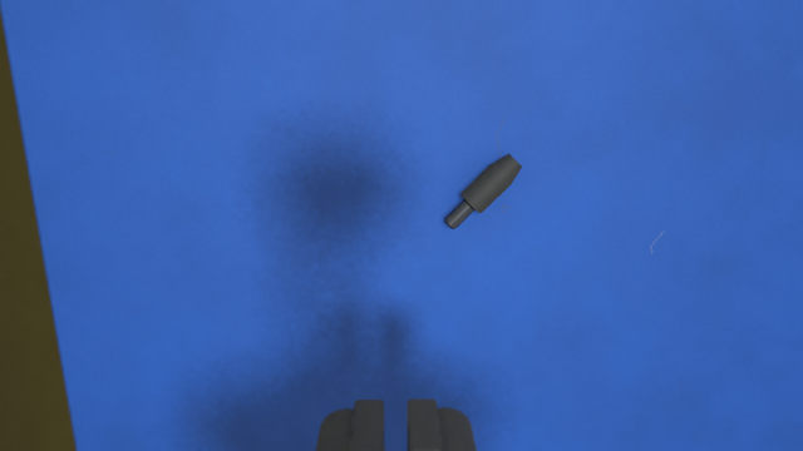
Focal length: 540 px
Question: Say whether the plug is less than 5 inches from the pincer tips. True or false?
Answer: True.

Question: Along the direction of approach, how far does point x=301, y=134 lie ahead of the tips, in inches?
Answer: About 3.7 inches.

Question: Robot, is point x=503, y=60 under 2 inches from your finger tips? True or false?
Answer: False.

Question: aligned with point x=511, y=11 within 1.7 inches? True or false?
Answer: False.

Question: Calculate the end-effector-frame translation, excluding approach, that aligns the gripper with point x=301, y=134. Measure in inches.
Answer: Left by 1.2 inches and up by 1.9 inches.

